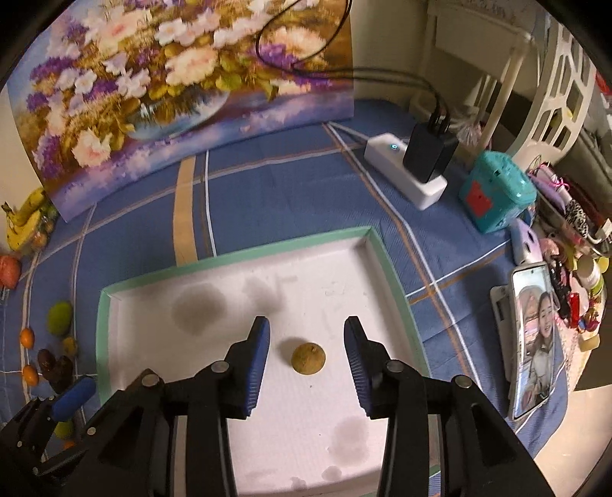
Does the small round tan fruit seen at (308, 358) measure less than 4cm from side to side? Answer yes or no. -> Yes
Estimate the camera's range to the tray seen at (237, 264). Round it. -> 21cm
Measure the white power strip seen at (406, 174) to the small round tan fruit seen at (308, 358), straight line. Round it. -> 23cm
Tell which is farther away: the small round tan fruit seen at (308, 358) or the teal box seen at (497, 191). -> The teal box
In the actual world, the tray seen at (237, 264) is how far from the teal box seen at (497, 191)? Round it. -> 29cm
